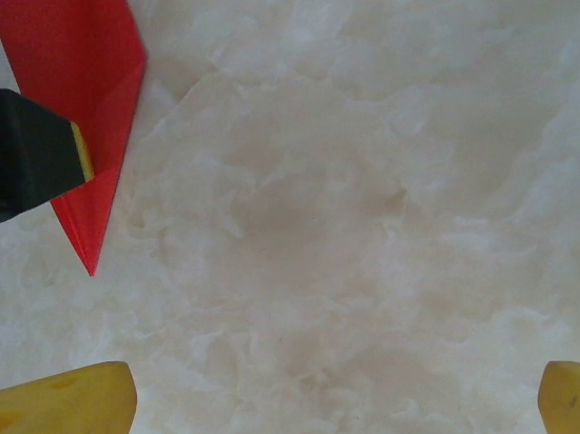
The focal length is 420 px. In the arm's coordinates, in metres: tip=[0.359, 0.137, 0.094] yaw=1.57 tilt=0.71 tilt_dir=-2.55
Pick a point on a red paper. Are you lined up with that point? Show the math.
Red paper: pixel (66, 30)
Spot straight below the gripper: (425, 336)
Offset right in the image ≈ -0.222 m
Offset up in the image ≈ 0.184 m
Image right, in the arm's axes = (cos(yaw), sin(yaw)) = (cos(1.57), sin(1.57)) = (0.001, 1.000)
Image up, in the arm's axes = (-sin(yaw), cos(yaw)) = (-1.000, 0.001)
Move = offset right · image right + offset up · image up = -0.222 · (0.001, 1.000) + 0.184 · (-1.000, 0.001) = (-0.184, -0.222) m
Goal = tip + move = (0.359, 0.137) + (-0.184, -0.222) = (0.175, -0.085) m
Distance to move = √((-0.184)² + (-0.222)²) = 0.288 m
Lined up (within 0.02 m)? 0.288 ≥ 0.02, so no
